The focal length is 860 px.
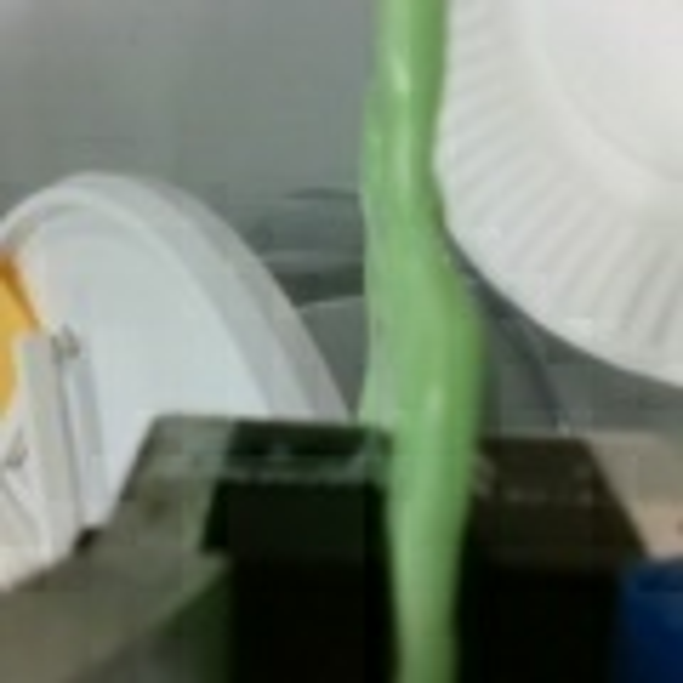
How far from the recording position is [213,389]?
226 mm

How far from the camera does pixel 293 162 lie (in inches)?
12.90

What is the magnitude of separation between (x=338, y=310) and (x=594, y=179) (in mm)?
75

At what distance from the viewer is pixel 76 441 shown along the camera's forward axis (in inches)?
11.08

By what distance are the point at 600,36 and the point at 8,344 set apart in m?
0.22

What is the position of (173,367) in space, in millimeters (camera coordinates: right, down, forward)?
(-55, 0, 242)

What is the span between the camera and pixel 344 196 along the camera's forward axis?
0.31 meters

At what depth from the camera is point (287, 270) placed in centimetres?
24.1

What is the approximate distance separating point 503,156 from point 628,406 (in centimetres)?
7.6

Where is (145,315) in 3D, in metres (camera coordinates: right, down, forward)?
(-0.065, -0.015, 0.250)

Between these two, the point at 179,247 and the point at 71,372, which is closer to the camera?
the point at 179,247

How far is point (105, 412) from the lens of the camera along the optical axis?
0.904 ft

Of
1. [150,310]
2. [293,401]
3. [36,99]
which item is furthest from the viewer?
[36,99]

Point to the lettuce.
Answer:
(418, 429)

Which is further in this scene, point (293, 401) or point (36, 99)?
point (36, 99)

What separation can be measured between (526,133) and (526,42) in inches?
1.00

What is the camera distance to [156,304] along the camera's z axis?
0.24m

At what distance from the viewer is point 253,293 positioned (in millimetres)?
206
